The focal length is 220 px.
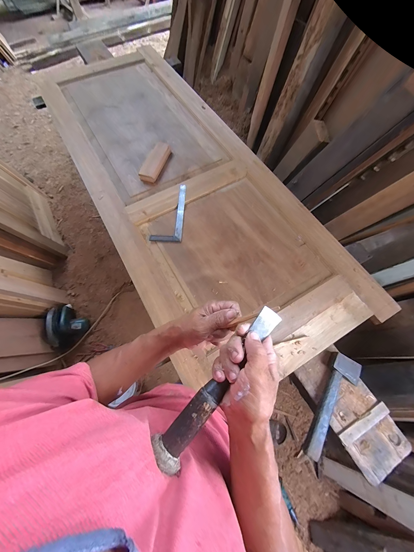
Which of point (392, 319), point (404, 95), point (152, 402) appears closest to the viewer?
point (152, 402)

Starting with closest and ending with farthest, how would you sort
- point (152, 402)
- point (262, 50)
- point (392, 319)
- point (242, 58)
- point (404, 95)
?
point (152, 402), point (404, 95), point (392, 319), point (262, 50), point (242, 58)

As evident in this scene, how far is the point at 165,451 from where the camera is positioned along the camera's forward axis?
27.1 centimetres

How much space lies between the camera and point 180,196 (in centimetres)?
99.0

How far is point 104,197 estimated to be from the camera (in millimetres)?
979

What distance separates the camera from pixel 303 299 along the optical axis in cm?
79.8

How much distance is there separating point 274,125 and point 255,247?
2.778 feet

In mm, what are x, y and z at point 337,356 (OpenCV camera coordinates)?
(448, 276, 741)

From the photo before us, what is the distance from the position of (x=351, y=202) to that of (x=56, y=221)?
207.6cm

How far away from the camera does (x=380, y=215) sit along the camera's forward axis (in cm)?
94.1

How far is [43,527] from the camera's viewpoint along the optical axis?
15.0cm

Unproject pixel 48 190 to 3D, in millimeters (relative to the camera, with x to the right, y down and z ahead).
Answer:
(-1486, -797, 2029)

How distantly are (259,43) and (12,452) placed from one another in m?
1.919

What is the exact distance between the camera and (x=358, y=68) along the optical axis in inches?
35.72

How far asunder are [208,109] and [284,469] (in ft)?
6.527

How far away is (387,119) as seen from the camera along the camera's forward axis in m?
0.794

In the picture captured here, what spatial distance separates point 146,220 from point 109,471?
87.5cm

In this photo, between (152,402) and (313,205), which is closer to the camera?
(152,402)

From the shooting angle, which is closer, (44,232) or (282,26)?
(282,26)

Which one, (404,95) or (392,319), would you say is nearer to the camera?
(404,95)

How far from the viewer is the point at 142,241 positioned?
884mm

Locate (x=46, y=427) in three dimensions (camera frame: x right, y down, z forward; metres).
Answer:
(-0.158, 0.150, 0.214)

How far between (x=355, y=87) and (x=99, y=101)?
1.337 m
